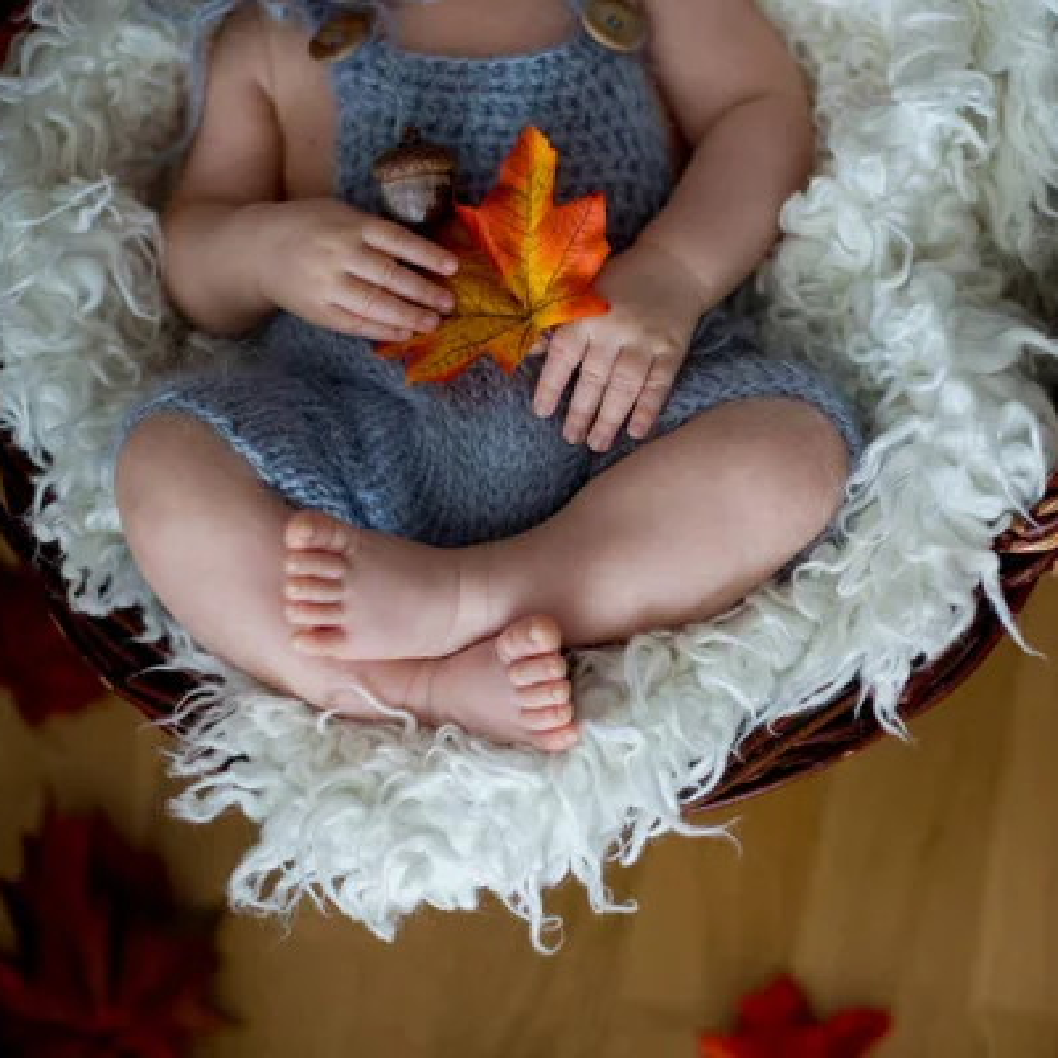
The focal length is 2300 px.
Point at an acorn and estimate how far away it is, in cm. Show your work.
Location: (416, 181)
Opposite edges: (408, 130), (424, 226)
Apparent span = sqrt((424 - 408)^2 + (226 - 130)^2) = 97 px
True span ≈ 3.1 cm
Depth = focal length * true span / apparent span = 2300 * 3.1 / 97 = 73.5 cm
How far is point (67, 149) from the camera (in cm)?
78.4
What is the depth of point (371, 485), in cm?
75.0
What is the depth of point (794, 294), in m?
0.800
